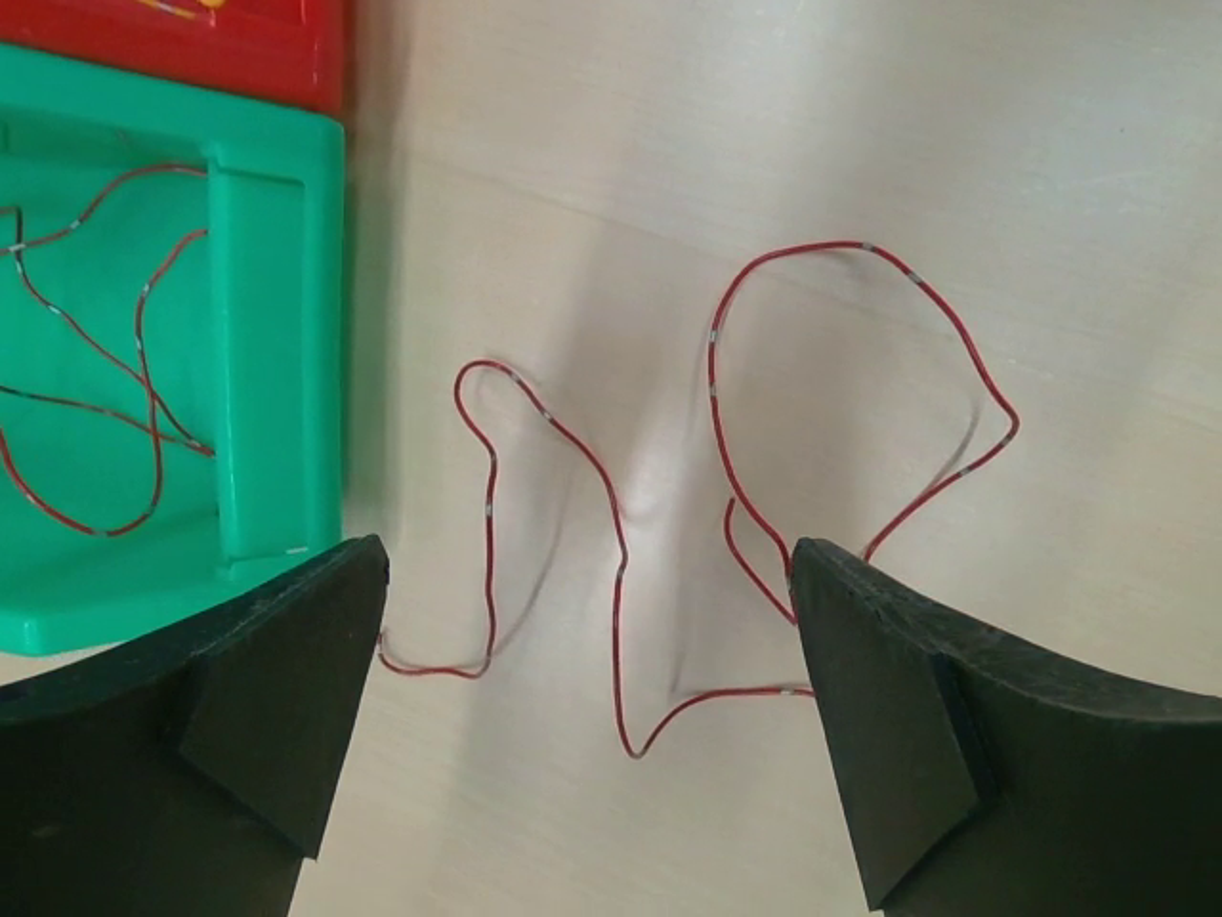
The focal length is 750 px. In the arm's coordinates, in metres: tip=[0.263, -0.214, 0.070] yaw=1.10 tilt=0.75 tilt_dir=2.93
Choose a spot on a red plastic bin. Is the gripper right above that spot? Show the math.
Red plastic bin: pixel (264, 48)
Going straight down, the gripper lands at: (644, 495)
Offset right in the image ≈ -0.071 m
Offset up in the image ≈ 0.103 m
Image right, in the arm's axes = (cos(yaw), sin(yaw)) = (cos(1.10), sin(1.10)) = (0.454, 0.891)
Image up, in the arm's axes = (-sin(yaw), cos(yaw)) = (-0.891, 0.454)
Move = offset right × image right + offset up × image up = -0.071 × (0.454, 0.891) + 0.103 × (-0.891, 0.454) = (-0.124, -0.016) m
Target = tip + move = (0.263, -0.214) + (-0.124, -0.016) = (0.139, -0.230) m
Distance to move = √((-0.124)² + (-0.016)²) = 0.125 m
Lined up (within 0.02 m)? 0.125 ≥ 0.02, so no
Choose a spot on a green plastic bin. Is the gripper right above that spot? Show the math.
Green plastic bin: pixel (243, 316)
Going straight down, the gripper lands at: (644, 495)
Offset right in the image ≈ -0.084 m
Offset up in the image ≈ 0.048 m
Image right, in the arm's axes = (cos(yaw), sin(yaw)) = (cos(1.10), sin(1.10)) = (0.454, 0.891)
Image up, in the arm's axes = (-sin(yaw), cos(yaw)) = (-0.891, 0.454)
Move = offset right × image right + offset up × image up = -0.084 × (0.454, 0.891) + 0.048 × (-0.891, 0.454) = (-0.081, -0.053) m
Target = tip + move = (0.263, -0.214) + (-0.081, -0.053) = (0.182, -0.267) m
Distance to move = √((-0.081)² + (-0.053)²) = 0.097 m
Lined up (within 0.02 m)? 0.097 ≥ 0.02, so no
